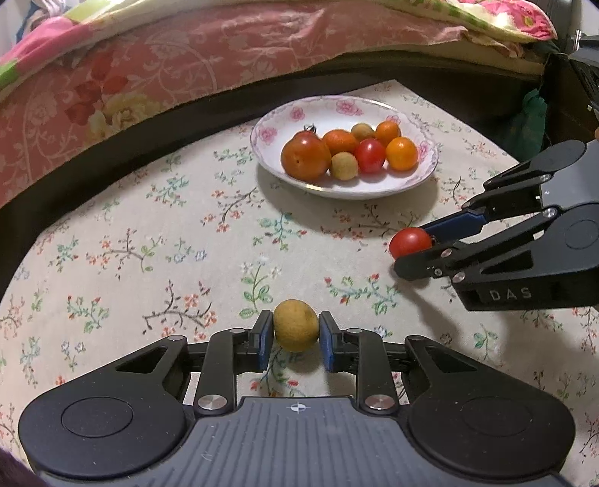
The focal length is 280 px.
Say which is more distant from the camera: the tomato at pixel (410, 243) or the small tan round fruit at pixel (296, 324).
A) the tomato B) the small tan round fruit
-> A) the tomato
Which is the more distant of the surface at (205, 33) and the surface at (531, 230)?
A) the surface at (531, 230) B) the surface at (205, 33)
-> B) the surface at (205, 33)
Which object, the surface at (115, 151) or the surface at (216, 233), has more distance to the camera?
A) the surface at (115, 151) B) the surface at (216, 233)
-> A) the surface at (115, 151)
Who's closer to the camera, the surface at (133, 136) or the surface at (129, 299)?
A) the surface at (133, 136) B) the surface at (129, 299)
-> B) the surface at (129, 299)
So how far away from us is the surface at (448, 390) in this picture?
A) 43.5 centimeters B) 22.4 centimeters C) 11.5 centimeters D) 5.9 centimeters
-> D) 5.9 centimeters
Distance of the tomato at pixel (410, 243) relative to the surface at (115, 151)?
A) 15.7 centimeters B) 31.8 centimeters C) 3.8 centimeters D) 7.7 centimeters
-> B) 31.8 centimeters
